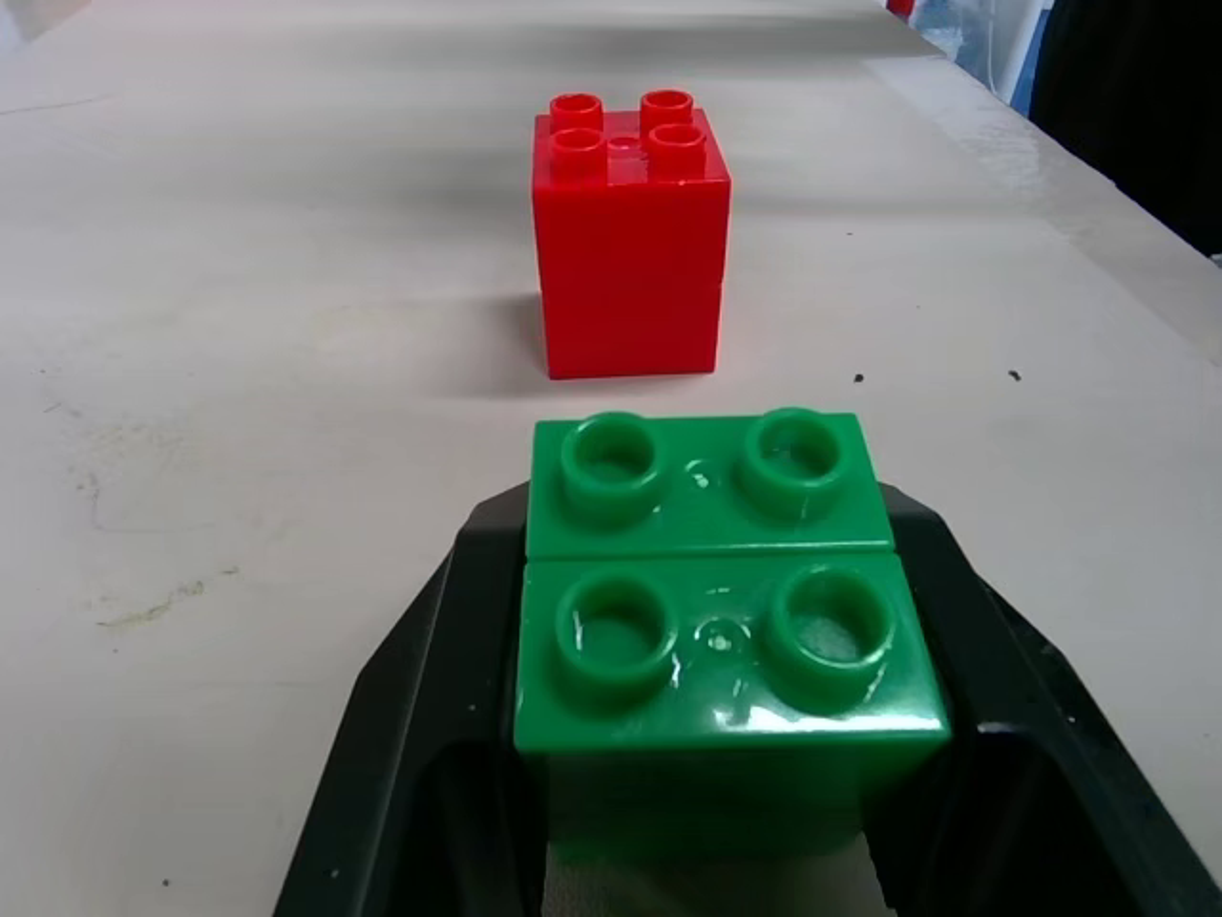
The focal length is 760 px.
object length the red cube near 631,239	5 centimeters
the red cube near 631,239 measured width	3 centimeters
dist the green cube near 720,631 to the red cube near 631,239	7 centimeters
